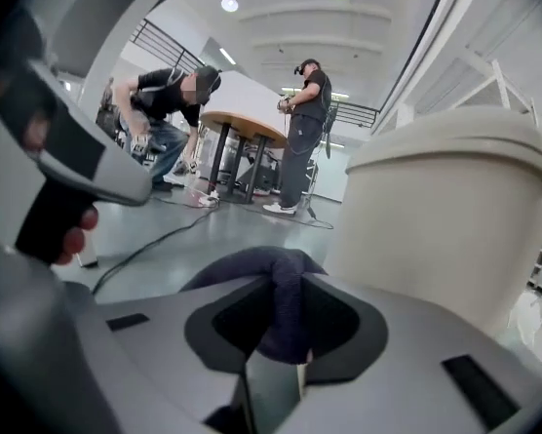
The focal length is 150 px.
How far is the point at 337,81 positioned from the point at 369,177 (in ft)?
26.257

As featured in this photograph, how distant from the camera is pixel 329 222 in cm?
156.3

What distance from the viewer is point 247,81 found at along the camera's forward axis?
3.403m

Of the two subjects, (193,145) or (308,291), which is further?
(193,145)

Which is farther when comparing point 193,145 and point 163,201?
point 193,145

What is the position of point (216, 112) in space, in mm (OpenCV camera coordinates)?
(-463, -837, 1004)

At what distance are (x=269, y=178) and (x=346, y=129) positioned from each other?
3740 mm

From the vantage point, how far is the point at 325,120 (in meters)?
1.158

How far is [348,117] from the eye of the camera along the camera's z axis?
4081 millimetres

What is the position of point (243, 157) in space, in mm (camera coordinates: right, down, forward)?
(-433, -893, 2108)

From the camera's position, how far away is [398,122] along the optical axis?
177.4 centimetres

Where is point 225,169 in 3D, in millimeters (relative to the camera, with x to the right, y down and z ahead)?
(-783, -799, 2385)

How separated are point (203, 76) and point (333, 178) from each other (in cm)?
556.8

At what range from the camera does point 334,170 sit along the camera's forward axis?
5246 millimetres

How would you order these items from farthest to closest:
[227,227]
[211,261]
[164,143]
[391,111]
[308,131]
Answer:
[391,111] > [308,131] > [164,143] > [227,227] > [211,261]

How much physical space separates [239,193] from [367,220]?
1.969 metres

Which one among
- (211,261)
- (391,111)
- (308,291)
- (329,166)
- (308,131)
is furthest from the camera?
(329,166)

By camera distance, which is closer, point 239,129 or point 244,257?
point 244,257

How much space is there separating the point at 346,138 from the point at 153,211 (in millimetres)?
5485

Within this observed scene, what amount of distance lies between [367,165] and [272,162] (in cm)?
223.0

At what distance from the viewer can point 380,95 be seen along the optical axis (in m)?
3.913

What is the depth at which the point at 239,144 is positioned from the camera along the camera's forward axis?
1.693 meters

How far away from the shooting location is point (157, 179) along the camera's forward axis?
1.074 metres
